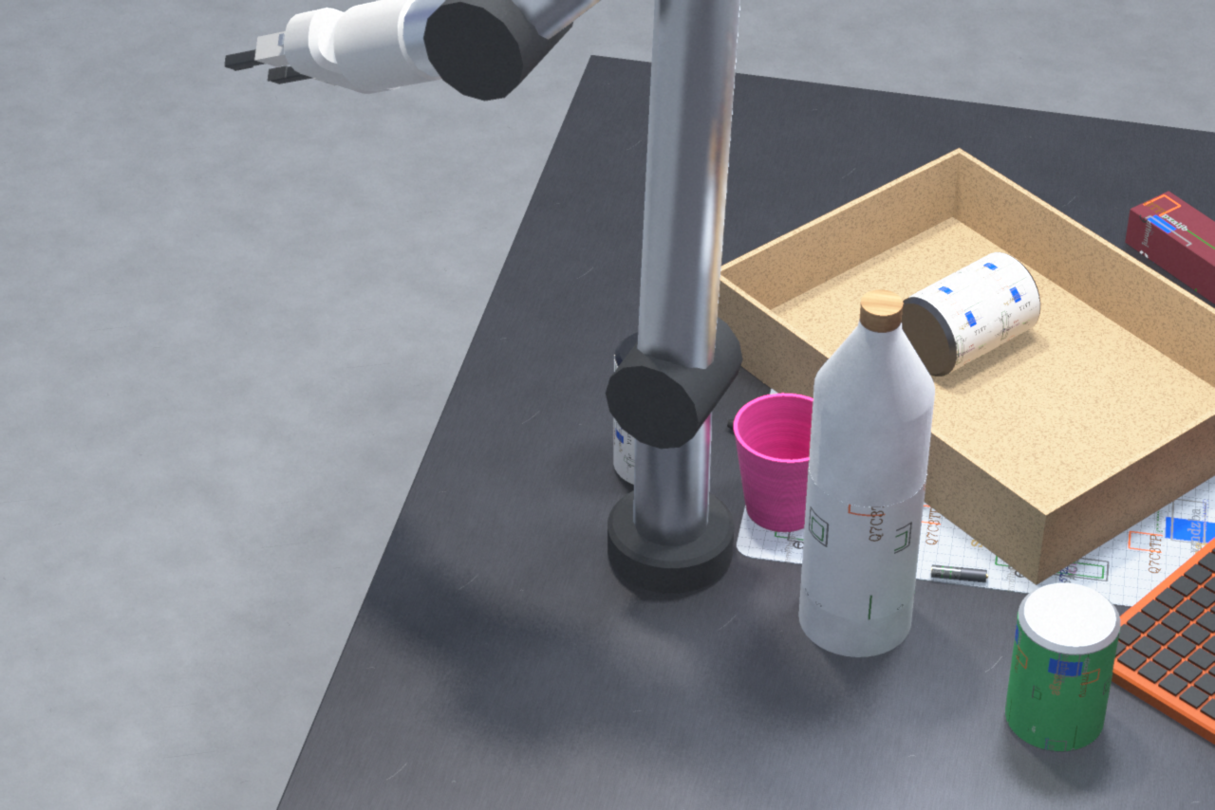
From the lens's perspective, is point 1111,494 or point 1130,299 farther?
point 1130,299

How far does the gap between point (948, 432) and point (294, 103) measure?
2.047 m

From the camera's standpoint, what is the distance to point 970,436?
2352mm

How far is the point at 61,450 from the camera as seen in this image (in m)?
3.585

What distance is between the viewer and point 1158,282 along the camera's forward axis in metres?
2.406

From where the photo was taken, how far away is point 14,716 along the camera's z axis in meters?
3.223

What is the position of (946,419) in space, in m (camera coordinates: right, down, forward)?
(0.287, 0.012, 2.369)

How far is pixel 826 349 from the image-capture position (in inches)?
96.13

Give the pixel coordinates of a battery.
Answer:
(959, 573)

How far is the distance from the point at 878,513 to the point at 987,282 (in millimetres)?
403

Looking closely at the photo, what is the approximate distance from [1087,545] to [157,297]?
189.9 centimetres

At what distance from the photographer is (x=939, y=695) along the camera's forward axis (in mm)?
2125

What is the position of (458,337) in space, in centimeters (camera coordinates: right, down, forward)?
(-20.0, -9.1, 376.8)

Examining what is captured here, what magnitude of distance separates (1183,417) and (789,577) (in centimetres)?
39.4

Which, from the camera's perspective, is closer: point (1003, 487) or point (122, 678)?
point (1003, 487)

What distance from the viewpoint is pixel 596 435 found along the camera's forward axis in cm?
235.8

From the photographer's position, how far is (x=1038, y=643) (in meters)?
2.018

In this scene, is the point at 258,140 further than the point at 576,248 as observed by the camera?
Yes
